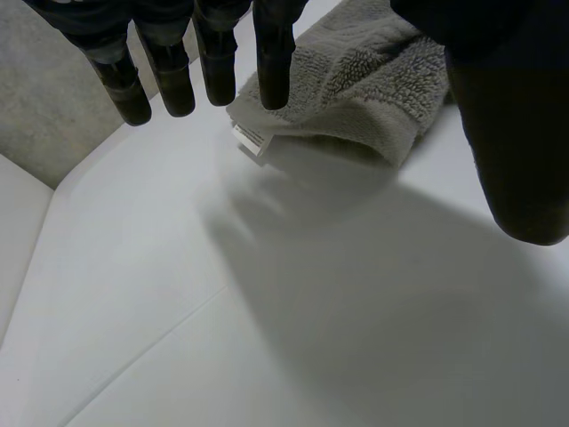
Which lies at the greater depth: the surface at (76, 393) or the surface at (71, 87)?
surface at (71, 87)
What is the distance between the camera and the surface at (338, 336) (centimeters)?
13.8
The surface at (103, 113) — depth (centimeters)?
60.8
